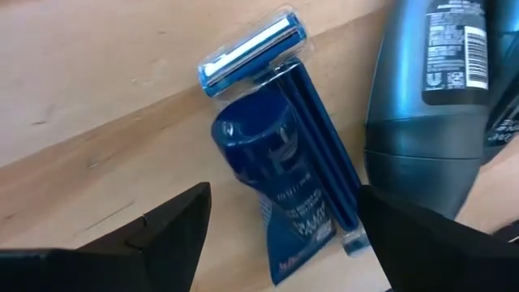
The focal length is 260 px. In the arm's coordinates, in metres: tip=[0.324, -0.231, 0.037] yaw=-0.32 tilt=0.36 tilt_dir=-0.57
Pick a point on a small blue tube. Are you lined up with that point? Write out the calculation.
Small blue tube: pixel (276, 178)
Going straight down, the gripper lands at: (285, 194)
Offset right in the image ≈ -0.010 m
Offset up in the image ≈ 0.017 m
Image right, in the arm's axes = (cos(yaw), sin(yaw)) = (cos(-0.32), sin(-0.32)) = (0.949, -0.315)
Image up, in the arm's axes = (-sin(yaw), cos(yaw)) = (0.315, 0.949)
Move = offset right × image right + offset up × image up = -0.010 × (0.949, -0.315) + 0.017 × (0.315, 0.949) = (-0.004, 0.019) m
New position = tip + move = (0.324, -0.231) + (-0.004, 0.019) = (0.320, -0.212) m
Length of the move = √((-0.004)² + 0.019²) = 0.019 m
Lined up (within 0.02 m)? 0.019 < 0.02, so yes
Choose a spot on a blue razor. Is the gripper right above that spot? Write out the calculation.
Blue razor: pixel (324, 154)
Going straight down, the gripper lands at: (285, 194)
Offset right in the image ≈ 0.021 m
Offset up in the image ≈ 0.012 m
Image right, in the arm's axes = (cos(yaw), sin(yaw)) = (cos(-0.32), sin(-0.32)) = (0.949, -0.315)
Image up, in the arm's axes = (-sin(yaw), cos(yaw)) = (0.315, 0.949)
Move = offset right × image right + offset up × image up = 0.021 × (0.949, -0.315) + 0.012 × (0.315, 0.949) = (0.024, 0.005) m
New position = tip + move = (0.324, -0.231) + (0.024, 0.005) = (0.348, -0.226) m
Length of the move = √(0.024² + 0.005²) = 0.025 m
Lined up (within 0.02 m)? 0.025 ≥ 0.02, so no
